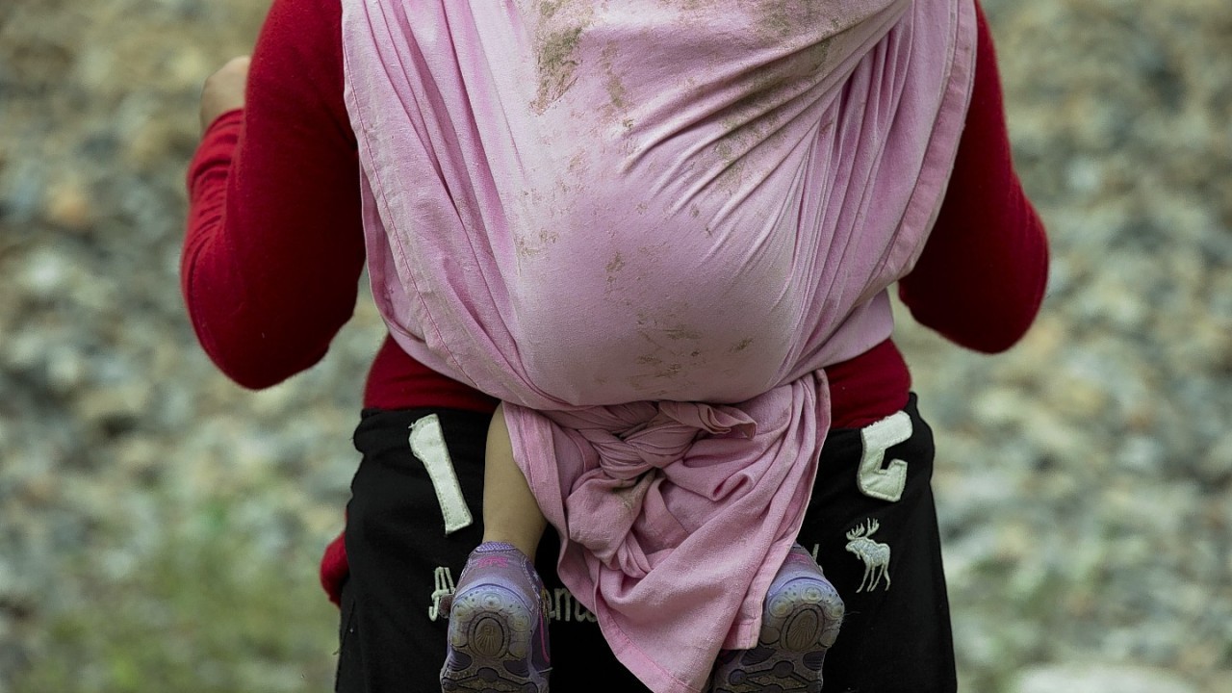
[request] What's the camera depth reading for the purple and white sneaker @ x=786, y=634?
Options: 0.66 meters | 1.37 meters
[reply] 1.37 meters
